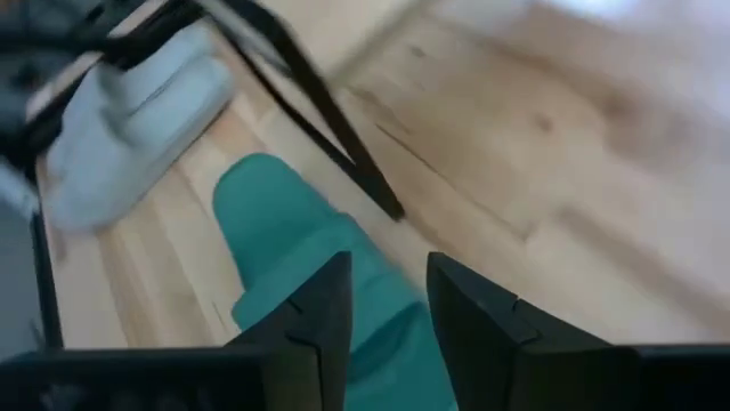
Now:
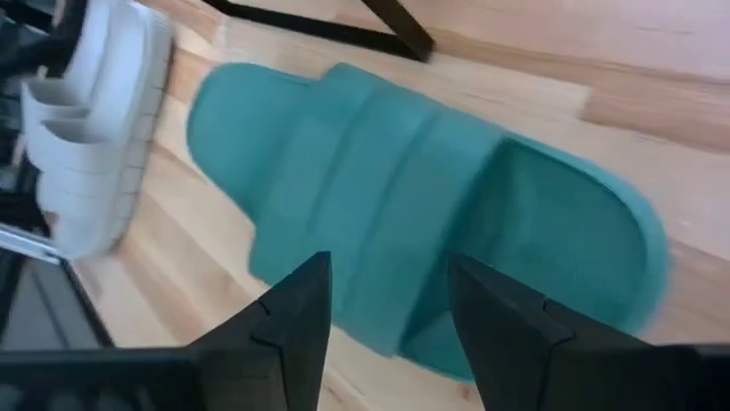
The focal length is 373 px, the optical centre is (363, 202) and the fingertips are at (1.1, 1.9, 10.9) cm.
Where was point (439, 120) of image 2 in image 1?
[382, 278]
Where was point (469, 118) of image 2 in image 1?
[400, 282]
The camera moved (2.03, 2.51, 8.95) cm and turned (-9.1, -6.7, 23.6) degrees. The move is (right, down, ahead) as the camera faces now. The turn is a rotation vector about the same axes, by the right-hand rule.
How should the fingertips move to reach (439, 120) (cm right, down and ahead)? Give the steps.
In image 1: (382, 278)
Lens distortion: small
Without the rotation = (382, 278) rotated by (9.1, 6.7, -23.6) degrees = (441, 197)
Shift in y = 197 - 120 = 77 px
Pixels from centre = 197 - 202 = -5 px
Depth = (focal length * move down - pixels from centre * move ahead) / shift = (373 * 2.51 - (-5) * 8.95) / 77 = (936.23 - (-44.75)) / 77 = 980.98 / 77 = 12.7 cm
Right of the camera = (x - centre x) * depth / focal length = (439 - 363) * 12.7 / 373 = 2.6 cm
Down from the camera = (y - centre y) * depth / focal length = (120 - 202) * 12.7 / 373 = -2.8 cm
From the fingertips = (right, down, depth) - fingertips = (2.6, -2.8, 12.7) - (1.1, 1.9, 10.9) = (1.5, -4.7, 1.8) cm
Between the fingers? no
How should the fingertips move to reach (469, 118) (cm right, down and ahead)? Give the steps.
In image 1: (400, 282)
Lens distortion: small
Without the rotation = (400, 282) rotated by (9.1, 6.7, -23.6) degrees = (460, 194)
Shift in y = 194 - 118 = 76 px
Pixels from centre = 194 - 202 = -8 px
Depth = (focal length * move down - pixels from centre * move ahead) / shift = (373 * 2.51 - (-8) * 8.95) / 76 = (936.23 - (-71.6)) / 76 = 1007.83 / 76 = 13.3 cm
Right of the camera = (x - centre x) * depth / focal length = (469 - 363) * 13.3 / 373 = 3.8 cm
Down from the camera = (y - centre y) * depth / focal length = (118 - 202) * 13.3 / 373 = -3.0 cm
From the fingertips = (right, down, depth) - fingertips = (3.8, -3.0, 13.3) - (1.1, 1.9, 10.9) = (2.7, -4.9, 2.4) cm
Between the fingers? no
